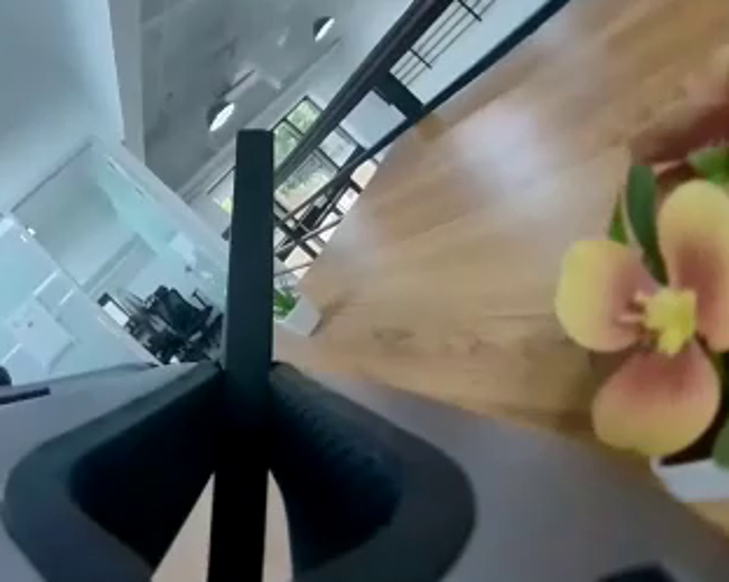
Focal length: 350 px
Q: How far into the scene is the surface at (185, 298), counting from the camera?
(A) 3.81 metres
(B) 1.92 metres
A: A
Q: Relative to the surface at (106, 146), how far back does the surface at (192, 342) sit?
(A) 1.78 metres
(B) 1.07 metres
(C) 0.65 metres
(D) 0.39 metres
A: A
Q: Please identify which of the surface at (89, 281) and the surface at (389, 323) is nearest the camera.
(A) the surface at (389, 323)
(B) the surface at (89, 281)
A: A
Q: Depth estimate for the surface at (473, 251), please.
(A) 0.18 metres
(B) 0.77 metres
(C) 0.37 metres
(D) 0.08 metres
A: C
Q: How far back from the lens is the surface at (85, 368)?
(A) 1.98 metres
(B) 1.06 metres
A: A
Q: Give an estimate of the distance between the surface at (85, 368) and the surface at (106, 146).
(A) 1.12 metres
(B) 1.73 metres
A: B
